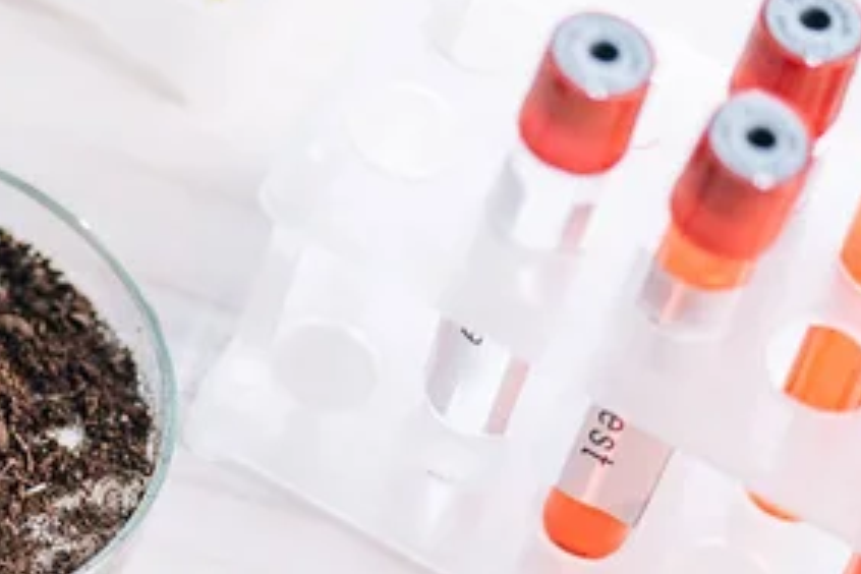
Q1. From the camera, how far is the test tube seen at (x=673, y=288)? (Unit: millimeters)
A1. Approximately 718 millimeters.

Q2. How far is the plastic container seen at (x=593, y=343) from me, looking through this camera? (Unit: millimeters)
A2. Approximately 722 millimeters.

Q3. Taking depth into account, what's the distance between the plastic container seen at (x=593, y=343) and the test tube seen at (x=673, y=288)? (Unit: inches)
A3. Approximately 0.6 inches.

